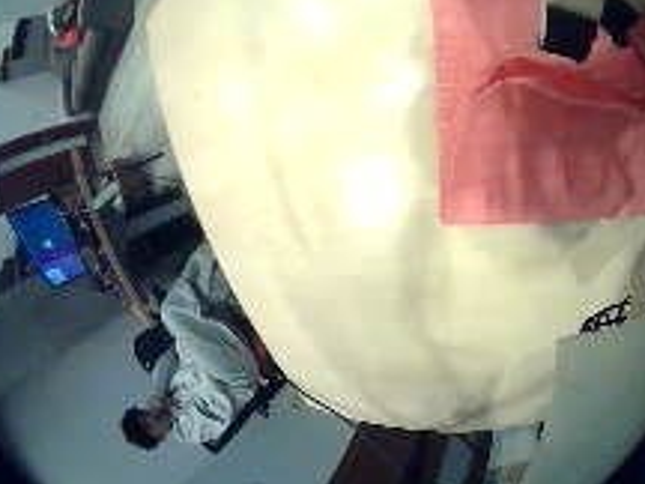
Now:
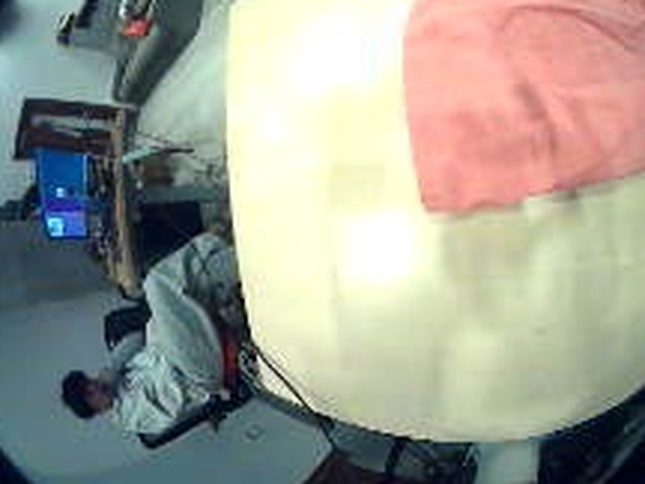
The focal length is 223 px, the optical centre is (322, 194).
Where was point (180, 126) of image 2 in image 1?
[143, 124]
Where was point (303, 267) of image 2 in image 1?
[325, 345]
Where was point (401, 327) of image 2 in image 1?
[423, 384]
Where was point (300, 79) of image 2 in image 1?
[269, 156]
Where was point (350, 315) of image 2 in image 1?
[377, 376]
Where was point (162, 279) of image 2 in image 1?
[178, 310]
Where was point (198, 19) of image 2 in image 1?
[132, 9]
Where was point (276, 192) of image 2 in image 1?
[277, 285]
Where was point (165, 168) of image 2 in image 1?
[141, 175]
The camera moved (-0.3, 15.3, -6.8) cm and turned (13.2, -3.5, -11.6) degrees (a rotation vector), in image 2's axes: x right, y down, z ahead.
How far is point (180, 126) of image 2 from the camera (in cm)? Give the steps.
Same point in image 1: (143, 124)
Lens distortion: too large to triangulate
Depth ~ 201.9 cm
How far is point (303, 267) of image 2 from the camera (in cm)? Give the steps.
Same point in image 1: (325, 345)
Lens distortion: too large to triangulate
Depth ~ 27.2 cm
